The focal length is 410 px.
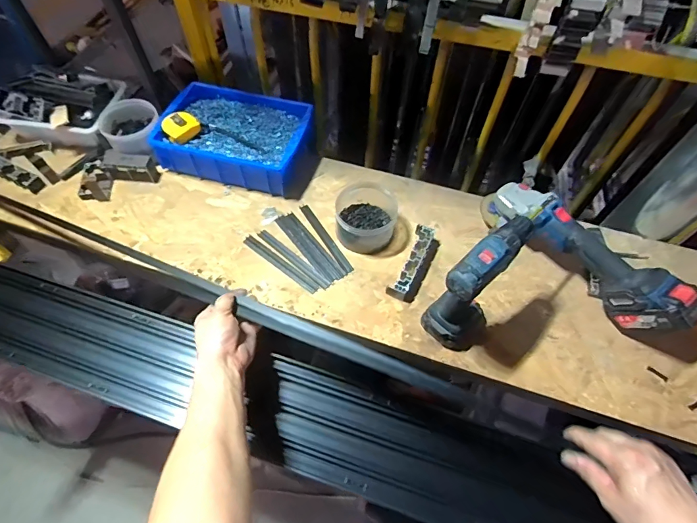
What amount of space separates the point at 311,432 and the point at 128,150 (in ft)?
2.24

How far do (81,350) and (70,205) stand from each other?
1.131 feet

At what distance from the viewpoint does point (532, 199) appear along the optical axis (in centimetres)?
74.6

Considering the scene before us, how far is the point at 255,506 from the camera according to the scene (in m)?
1.32

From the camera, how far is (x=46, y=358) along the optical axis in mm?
664

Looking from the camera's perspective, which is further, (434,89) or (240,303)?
(434,89)

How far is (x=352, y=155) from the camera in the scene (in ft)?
4.50

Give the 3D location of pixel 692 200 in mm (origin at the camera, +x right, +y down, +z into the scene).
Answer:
(692, -122, 850)

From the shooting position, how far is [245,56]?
1.04m

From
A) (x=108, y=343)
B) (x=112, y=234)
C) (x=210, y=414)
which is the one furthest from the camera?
(x=112, y=234)

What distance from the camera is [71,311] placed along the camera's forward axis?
71.4 centimetres

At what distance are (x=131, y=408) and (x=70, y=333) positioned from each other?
0.614 ft

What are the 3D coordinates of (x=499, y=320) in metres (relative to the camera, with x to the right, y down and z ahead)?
(0.267, 0.105, 0.735)

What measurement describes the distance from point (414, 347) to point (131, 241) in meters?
0.58

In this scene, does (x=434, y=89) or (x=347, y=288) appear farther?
(x=434, y=89)

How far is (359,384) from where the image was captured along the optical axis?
65.6 cm

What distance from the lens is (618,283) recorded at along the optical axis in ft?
2.24

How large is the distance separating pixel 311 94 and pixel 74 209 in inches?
23.65

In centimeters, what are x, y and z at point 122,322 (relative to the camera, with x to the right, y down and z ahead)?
(-39.4, 10.6, 70.1)

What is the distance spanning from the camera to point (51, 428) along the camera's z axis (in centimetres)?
147.7

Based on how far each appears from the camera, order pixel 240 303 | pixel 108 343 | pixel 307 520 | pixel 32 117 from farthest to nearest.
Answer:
pixel 307 520 > pixel 32 117 > pixel 108 343 > pixel 240 303

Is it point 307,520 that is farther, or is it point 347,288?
point 307,520

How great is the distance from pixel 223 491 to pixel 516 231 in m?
0.47
